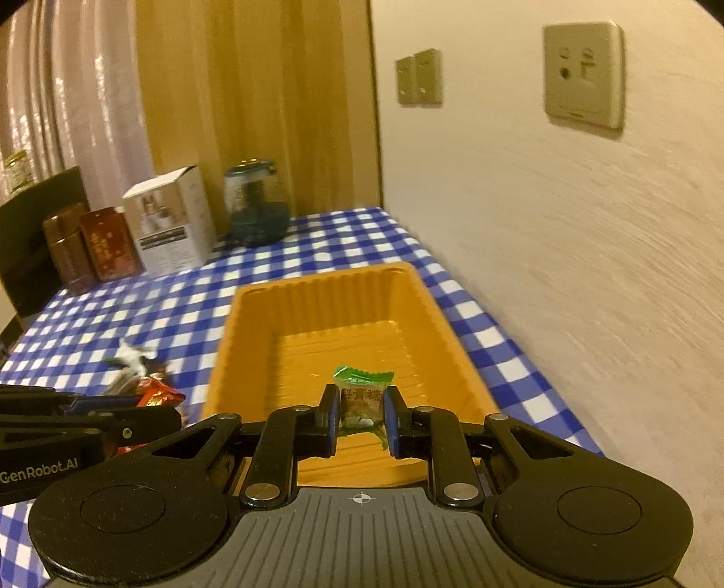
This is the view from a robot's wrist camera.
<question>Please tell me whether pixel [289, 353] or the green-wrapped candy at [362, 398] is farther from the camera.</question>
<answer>Pixel [289, 353] sits farther back.</answer>
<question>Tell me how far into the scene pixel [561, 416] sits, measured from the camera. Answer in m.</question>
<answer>Roughly 0.268 meters from the viewpoint.</answer>
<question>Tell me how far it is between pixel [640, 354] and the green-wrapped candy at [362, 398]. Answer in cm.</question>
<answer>21.7 centimeters</answer>
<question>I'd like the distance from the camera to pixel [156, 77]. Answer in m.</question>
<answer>It's 0.485 meters away.</answer>
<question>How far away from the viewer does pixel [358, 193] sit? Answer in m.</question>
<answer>0.760 meters, roughly.</answer>
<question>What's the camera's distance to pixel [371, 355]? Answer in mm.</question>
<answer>I'd say 372 millimeters.</answer>
